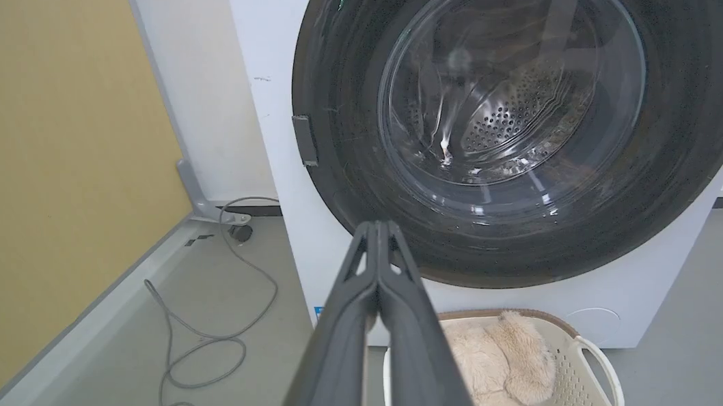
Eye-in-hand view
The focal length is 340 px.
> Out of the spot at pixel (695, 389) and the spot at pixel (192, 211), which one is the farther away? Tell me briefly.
Looks like the spot at pixel (192, 211).
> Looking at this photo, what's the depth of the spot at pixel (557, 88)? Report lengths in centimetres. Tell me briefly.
The camera is 39.9 cm from the spot at pixel (557, 88).
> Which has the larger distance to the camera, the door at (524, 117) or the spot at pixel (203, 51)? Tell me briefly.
The spot at pixel (203, 51).
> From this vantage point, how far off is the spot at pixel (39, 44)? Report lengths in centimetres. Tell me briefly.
The camera is 67.4 cm from the spot at pixel (39, 44).
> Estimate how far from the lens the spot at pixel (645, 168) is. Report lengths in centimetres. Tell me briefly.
It's about 36.6 cm away.
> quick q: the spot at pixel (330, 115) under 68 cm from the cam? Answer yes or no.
Yes.
